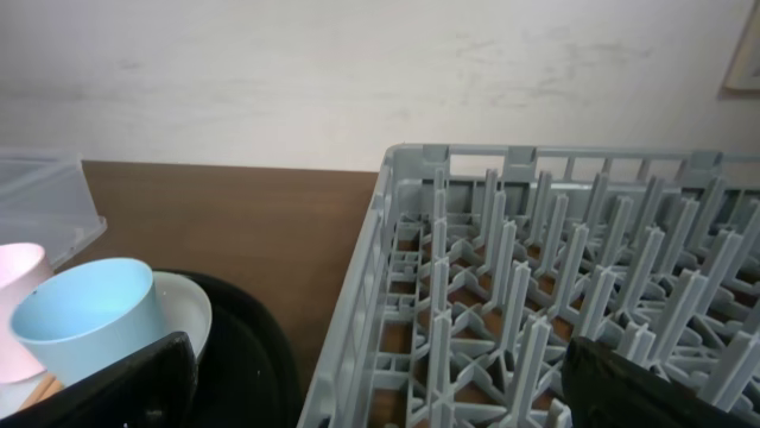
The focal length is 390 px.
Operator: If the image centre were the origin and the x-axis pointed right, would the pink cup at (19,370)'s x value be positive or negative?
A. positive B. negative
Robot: B. negative
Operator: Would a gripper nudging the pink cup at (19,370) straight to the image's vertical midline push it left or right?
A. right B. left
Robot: A. right
